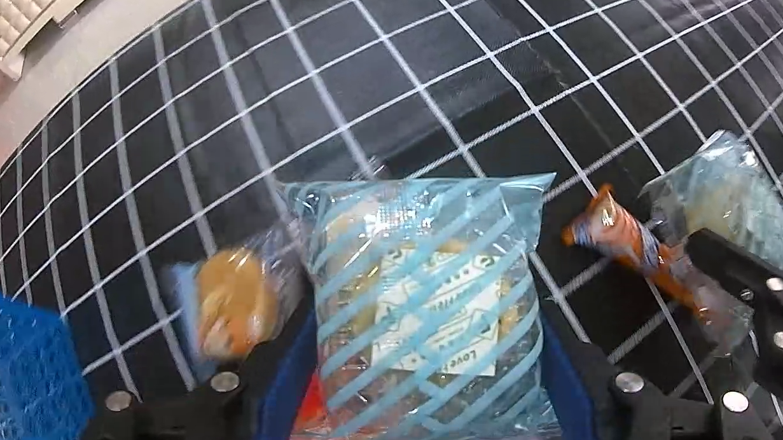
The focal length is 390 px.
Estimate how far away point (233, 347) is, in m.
0.150
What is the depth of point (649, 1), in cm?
23.9
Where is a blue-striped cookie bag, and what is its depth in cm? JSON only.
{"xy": [425, 316], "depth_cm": 8.8}
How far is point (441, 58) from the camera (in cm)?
21.9
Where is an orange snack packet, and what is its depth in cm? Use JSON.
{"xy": [635, 250], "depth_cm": 17.0}
